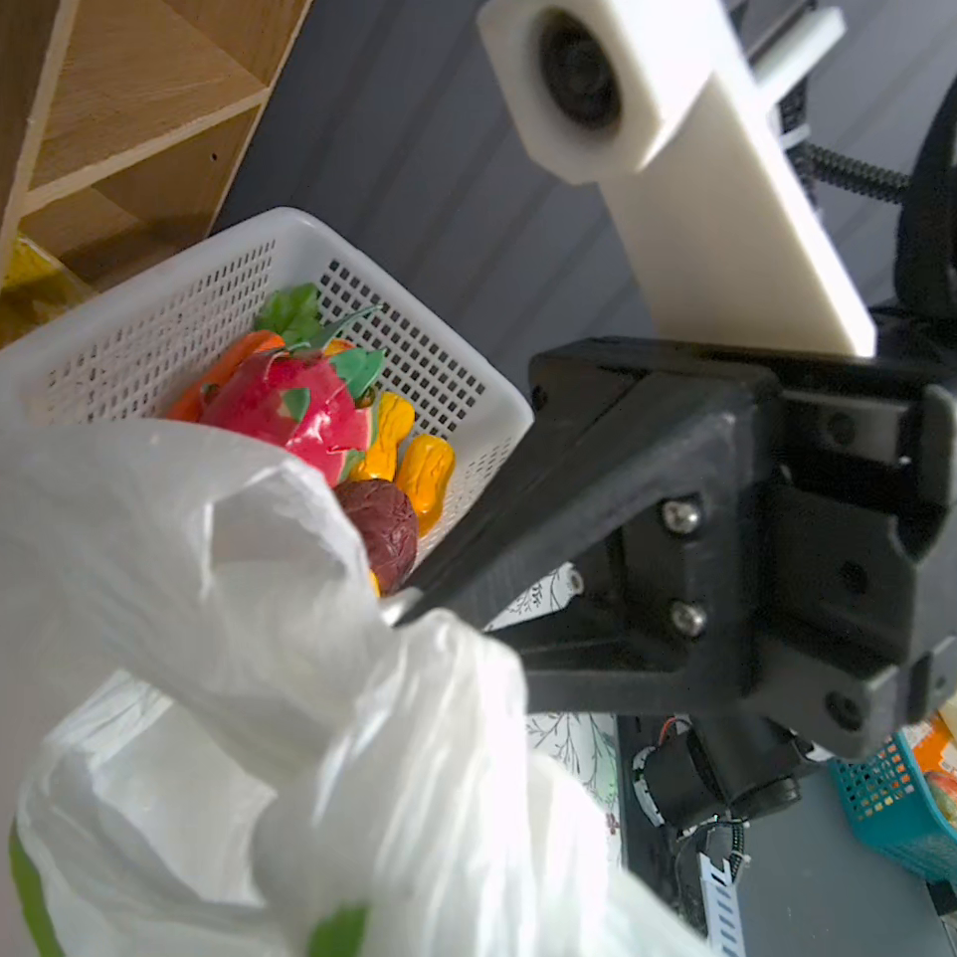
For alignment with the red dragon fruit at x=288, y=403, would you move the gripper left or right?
left
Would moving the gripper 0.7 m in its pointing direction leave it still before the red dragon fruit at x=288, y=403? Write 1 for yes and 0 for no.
0
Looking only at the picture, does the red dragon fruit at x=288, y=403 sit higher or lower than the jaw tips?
higher
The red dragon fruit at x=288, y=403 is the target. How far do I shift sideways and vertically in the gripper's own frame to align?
left by 0.113 m and down by 0.034 m
